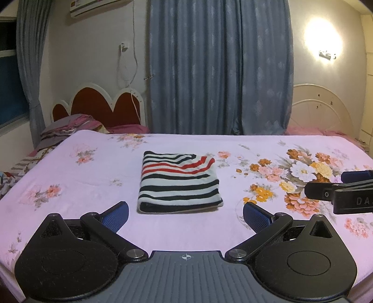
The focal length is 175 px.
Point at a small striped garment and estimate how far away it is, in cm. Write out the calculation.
Position in the image: (179, 184)
Endpoints: (140, 181), (218, 184)
Span in pixels = √((218 − 140)² + (184 − 181)²) = 78 px
Physical span ≈ 21.6 cm
Distance from the camera = focal length × physical span / span in pixels = 175 × 21.6 / 78 = 48.5 cm
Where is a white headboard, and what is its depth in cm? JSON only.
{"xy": [321, 109], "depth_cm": 171.9}
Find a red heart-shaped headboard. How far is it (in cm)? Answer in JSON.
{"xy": [102, 105], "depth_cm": 184.0}
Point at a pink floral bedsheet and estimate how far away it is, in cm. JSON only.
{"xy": [81, 186], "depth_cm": 49.8}
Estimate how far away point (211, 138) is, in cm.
86.2
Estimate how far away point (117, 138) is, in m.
0.848
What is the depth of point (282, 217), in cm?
8.9
